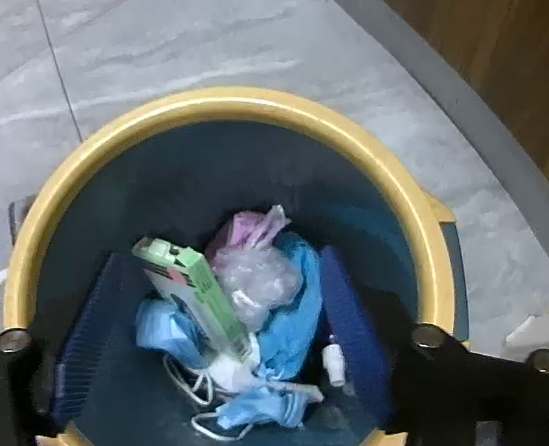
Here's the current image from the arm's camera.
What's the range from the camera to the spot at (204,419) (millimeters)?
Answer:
That's 354 millimeters.
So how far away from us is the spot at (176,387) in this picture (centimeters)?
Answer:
The spot at (176,387) sits about 39.5 centimeters away.
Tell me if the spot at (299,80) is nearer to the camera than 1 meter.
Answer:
yep
